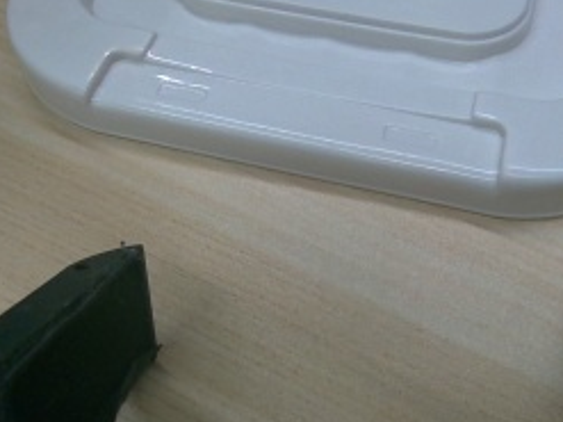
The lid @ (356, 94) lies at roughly 11.6 cm from the camera.
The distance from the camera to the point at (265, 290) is 10.4 cm.
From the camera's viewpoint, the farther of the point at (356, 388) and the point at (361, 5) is the point at (361, 5).
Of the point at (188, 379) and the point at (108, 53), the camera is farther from the point at (108, 53).
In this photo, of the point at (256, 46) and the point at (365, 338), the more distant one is the point at (256, 46).
